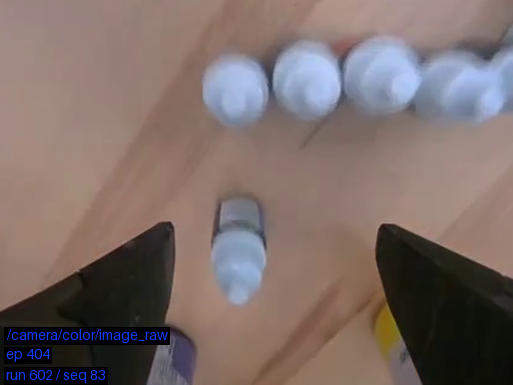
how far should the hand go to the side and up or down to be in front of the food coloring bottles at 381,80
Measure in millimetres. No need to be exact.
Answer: I'd say 23 mm right and 47 mm up.
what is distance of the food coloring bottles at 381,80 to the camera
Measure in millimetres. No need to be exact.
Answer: Around 92 mm.
